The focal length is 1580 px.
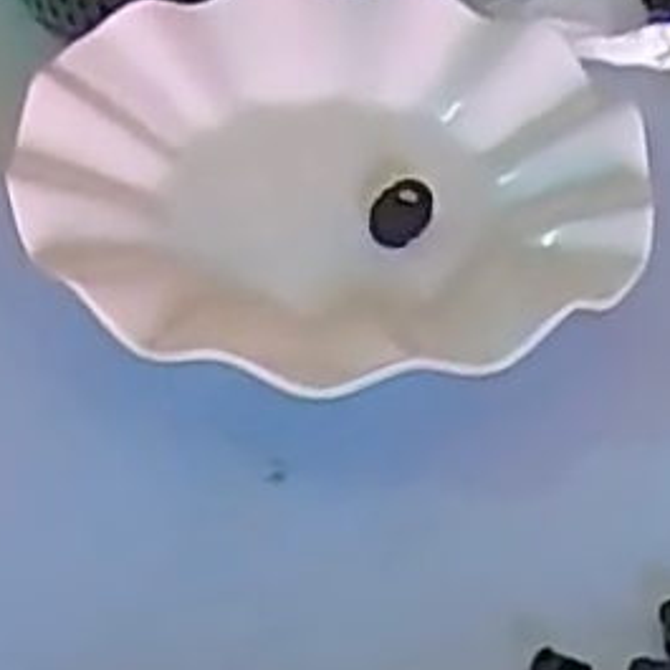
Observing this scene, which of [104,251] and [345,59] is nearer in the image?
[104,251]

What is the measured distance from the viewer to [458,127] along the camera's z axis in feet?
1.680

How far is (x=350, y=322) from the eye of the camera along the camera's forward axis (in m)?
0.446

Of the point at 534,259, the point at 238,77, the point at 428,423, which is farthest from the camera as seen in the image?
the point at 238,77

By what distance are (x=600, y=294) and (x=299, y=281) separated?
0.087 m

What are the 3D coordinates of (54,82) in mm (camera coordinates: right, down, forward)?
(-86, -77, 488)

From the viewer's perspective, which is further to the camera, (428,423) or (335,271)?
(335,271)

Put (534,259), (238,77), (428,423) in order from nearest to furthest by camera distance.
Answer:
(428,423), (534,259), (238,77)

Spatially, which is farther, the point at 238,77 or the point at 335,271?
the point at 238,77

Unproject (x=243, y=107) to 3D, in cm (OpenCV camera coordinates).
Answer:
(-3.0, -7.4, 52.0)

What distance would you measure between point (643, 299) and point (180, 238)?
0.133m

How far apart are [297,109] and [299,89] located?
1.9 centimetres

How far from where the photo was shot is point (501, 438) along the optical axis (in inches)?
16.11

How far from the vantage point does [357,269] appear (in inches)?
17.97

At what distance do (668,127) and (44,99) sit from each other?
0.197m

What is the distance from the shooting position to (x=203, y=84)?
1.693ft

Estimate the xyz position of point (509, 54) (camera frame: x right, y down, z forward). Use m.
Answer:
(0.055, -0.089, 0.505)

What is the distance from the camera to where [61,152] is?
0.481 meters

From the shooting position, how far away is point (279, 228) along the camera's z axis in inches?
18.16

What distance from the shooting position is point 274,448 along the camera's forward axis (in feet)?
1.334

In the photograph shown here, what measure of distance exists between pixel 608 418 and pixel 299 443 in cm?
8.2

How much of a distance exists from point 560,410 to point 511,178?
3.93 inches

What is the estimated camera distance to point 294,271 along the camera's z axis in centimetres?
45.4
